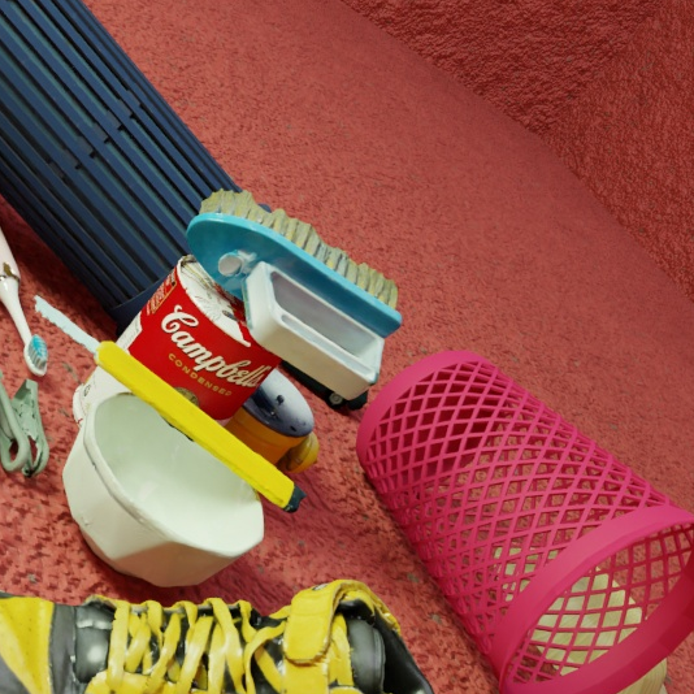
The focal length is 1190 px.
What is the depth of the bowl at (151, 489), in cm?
65.6
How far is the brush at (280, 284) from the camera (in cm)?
69.3
